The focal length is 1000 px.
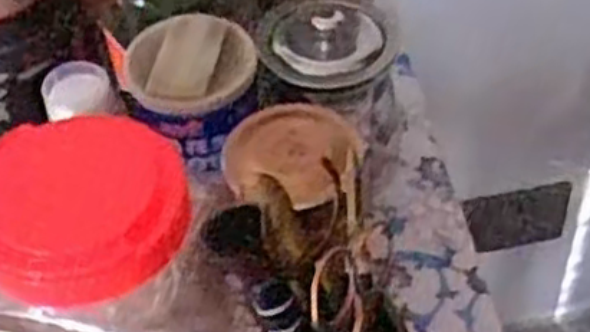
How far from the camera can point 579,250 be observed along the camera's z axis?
108.1 cm

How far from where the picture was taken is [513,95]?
0.939m

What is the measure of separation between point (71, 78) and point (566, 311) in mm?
792

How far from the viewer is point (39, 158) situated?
45.5 cm

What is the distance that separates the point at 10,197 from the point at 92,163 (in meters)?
0.037

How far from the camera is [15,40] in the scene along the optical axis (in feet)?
1.771

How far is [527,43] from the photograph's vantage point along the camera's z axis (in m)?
0.888

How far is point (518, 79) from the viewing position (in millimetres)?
924

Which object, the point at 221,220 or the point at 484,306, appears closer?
the point at 221,220

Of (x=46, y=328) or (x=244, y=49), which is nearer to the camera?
(x=46, y=328)

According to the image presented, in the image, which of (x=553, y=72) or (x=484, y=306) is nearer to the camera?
(x=484, y=306)

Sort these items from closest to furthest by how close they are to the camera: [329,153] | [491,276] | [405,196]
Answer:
[329,153]
[405,196]
[491,276]

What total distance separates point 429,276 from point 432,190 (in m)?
0.066

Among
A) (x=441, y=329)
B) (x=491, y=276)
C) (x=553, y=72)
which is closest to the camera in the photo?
(x=441, y=329)

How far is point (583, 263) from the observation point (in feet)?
3.577

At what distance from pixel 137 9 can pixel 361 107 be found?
13.4cm

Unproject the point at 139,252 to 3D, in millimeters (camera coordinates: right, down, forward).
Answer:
(-64, 36, 421)

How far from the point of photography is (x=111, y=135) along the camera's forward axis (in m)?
0.455

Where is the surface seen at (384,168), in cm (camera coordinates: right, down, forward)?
(5.5, 0.2, 61.4)

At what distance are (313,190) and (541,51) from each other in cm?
50.3

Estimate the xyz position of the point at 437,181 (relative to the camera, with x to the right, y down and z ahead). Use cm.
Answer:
(8.7, 1.0, 61.2)

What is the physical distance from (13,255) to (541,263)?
0.786 metres

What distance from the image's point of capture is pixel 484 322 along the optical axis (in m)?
0.540
